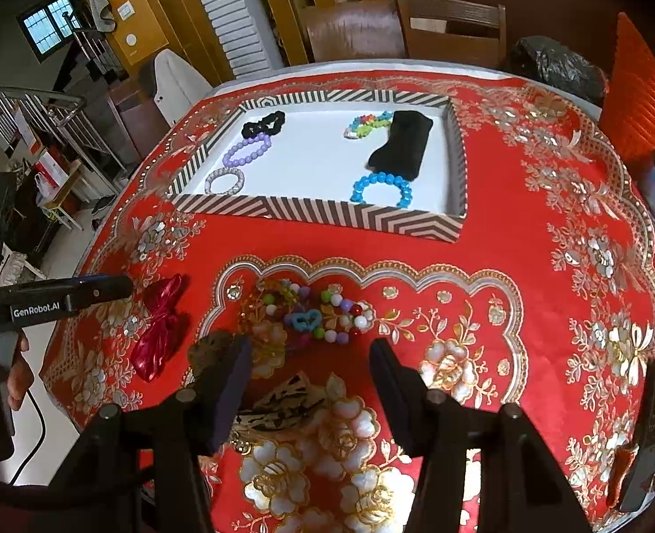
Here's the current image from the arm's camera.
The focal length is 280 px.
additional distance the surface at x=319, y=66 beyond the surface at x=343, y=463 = 35.0 centimeters.
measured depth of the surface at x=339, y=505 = 13.5 centimeters.
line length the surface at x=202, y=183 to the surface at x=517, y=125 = 47.8 centimeters.
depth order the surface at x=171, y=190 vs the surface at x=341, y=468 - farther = The surface at x=171, y=190.
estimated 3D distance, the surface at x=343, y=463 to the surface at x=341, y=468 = 0.4 centimeters.
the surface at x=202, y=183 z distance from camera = 33.3 centimeters.
